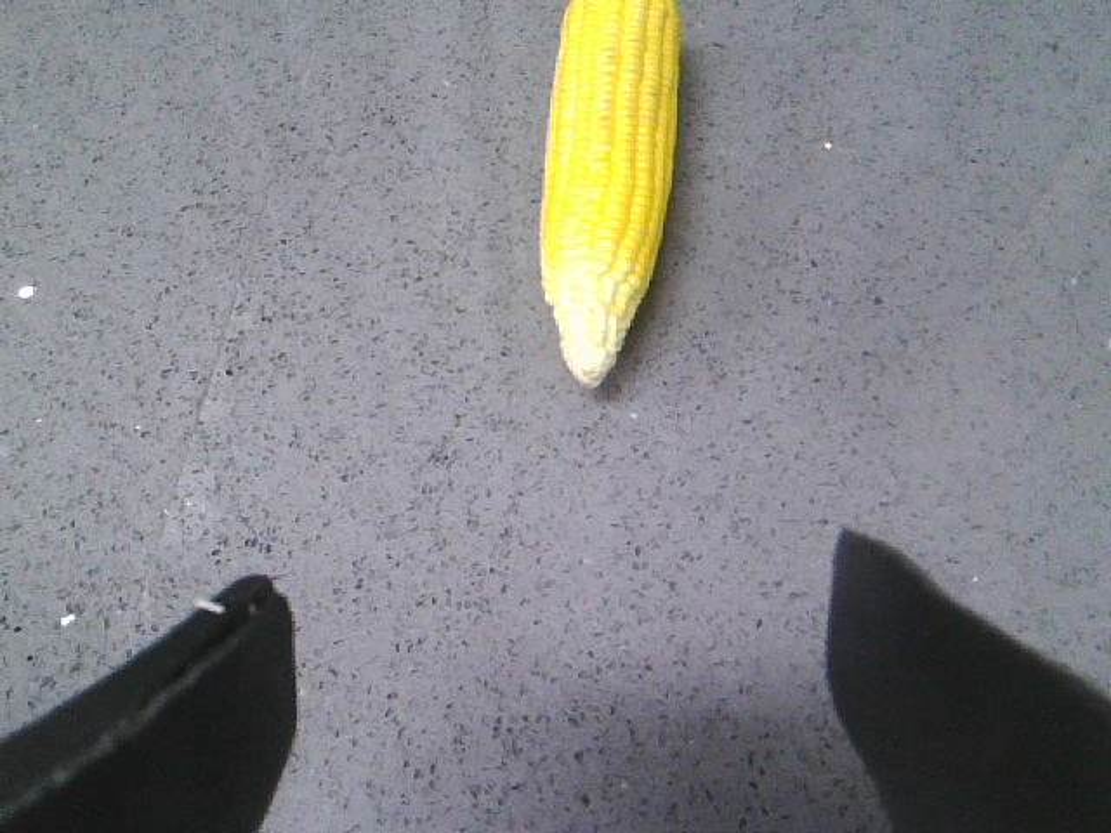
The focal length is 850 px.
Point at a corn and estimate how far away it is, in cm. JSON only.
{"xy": [615, 91], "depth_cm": 31.0}
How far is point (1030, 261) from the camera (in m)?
0.325
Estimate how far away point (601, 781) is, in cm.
23.3
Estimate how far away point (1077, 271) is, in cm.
32.2
